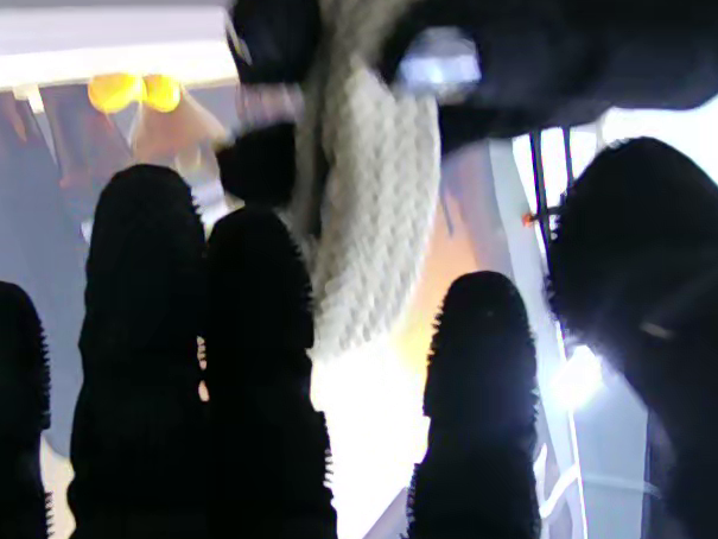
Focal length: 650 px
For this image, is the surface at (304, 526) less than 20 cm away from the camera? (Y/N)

Y

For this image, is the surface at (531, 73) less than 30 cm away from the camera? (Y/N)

Y

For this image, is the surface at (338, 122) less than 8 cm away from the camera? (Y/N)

N

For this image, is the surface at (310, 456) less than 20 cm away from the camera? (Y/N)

Y

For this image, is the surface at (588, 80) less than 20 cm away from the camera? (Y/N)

Y

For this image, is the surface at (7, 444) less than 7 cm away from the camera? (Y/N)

N

